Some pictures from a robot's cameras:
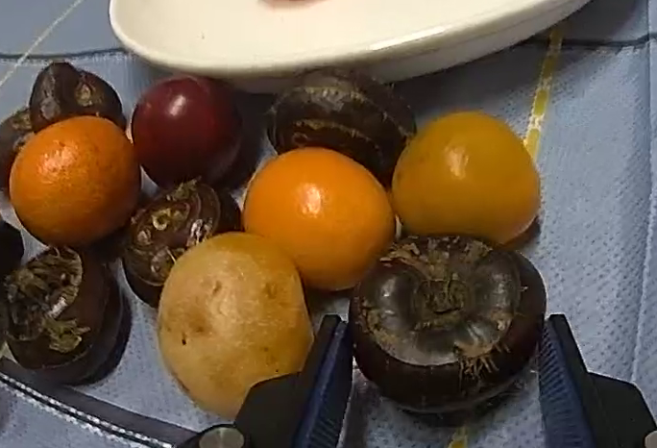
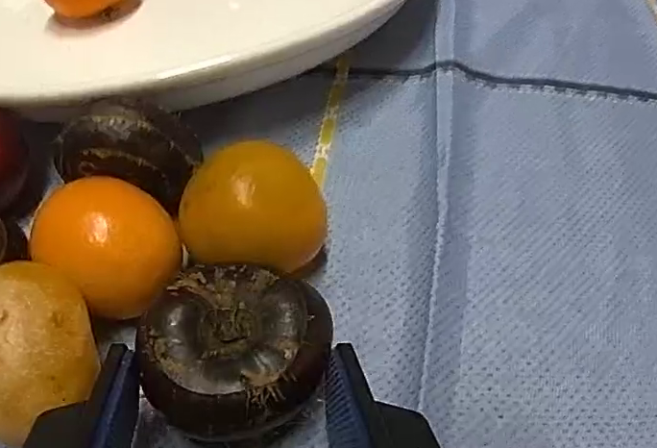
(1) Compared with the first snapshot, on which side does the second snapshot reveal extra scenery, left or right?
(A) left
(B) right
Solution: B
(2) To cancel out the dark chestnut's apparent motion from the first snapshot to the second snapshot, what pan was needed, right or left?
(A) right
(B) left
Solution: B
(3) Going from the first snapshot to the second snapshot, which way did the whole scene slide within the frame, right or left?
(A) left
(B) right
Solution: A
